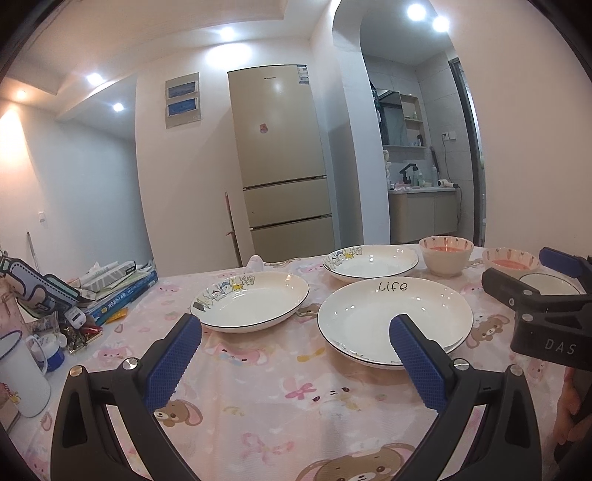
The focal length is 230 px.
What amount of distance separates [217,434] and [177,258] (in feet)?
6.223

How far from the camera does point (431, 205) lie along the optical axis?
1644mm

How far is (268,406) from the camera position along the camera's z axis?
18.0 centimetres

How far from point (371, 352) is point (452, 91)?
251.5 centimetres

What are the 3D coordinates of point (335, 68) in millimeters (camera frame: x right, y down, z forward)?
(304, -1379, 1302)

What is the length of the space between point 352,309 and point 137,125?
7.219 feet

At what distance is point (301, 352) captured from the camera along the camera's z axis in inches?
10.16

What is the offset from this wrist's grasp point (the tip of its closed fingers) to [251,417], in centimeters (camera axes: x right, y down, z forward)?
(-4.0, 11.8, 3.2)

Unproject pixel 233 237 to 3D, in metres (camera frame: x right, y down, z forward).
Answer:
(-0.439, -0.085, 1.567)

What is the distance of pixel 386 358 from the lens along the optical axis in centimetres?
22.2

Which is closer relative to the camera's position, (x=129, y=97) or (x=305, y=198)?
(x=305, y=198)

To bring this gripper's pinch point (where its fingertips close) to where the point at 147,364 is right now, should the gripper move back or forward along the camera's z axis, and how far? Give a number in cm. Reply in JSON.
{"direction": "back", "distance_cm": 6.9}

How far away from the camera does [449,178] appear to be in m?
1.868

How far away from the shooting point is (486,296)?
274 millimetres

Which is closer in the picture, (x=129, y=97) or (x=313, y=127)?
(x=313, y=127)

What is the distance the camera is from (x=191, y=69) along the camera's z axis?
138.6cm

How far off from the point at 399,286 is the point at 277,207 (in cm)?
110.1

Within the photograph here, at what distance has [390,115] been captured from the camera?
1810 millimetres

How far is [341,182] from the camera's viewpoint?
1773 mm

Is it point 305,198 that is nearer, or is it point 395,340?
point 395,340

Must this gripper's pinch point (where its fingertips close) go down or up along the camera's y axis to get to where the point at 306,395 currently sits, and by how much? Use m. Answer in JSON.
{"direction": "down", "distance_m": 0.108}

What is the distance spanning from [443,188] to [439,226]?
13.55 inches

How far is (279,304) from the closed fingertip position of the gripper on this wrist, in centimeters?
25.4

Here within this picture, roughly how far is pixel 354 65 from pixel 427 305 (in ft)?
5.844

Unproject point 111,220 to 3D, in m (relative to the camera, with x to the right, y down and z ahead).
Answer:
(-2.668, -0.421, 2.483)

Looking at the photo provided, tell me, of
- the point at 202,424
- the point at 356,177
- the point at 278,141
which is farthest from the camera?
the point at 356,177

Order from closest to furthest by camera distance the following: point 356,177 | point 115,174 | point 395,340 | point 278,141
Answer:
point 395,340 → point 278,141 → point 356,177 → point 115,174
